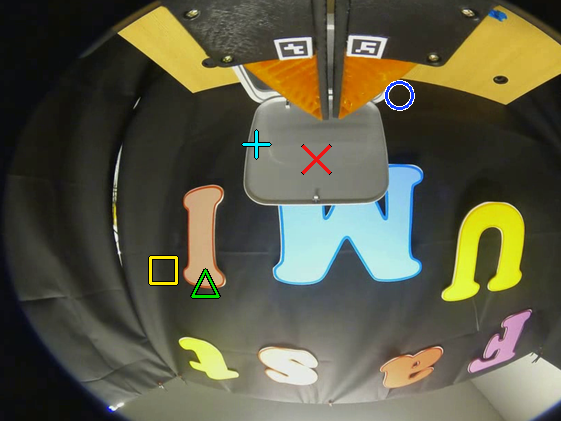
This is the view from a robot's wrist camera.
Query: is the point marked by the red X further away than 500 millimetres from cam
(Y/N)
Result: N
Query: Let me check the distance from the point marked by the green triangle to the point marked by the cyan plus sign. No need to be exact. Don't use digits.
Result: Four hundred twenty-four millimetres
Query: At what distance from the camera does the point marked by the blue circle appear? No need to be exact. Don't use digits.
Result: Four hundred twenty-six millimetres
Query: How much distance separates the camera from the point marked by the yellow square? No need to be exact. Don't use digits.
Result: Five hundred sixty-seven millimetres
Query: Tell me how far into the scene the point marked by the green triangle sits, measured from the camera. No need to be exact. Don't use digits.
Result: Five hundred twenty millimetres
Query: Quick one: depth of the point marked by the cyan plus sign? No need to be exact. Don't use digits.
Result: Two hundred fifty-five millimetres
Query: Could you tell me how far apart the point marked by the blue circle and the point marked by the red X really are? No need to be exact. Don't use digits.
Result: Four hundred two millimetres
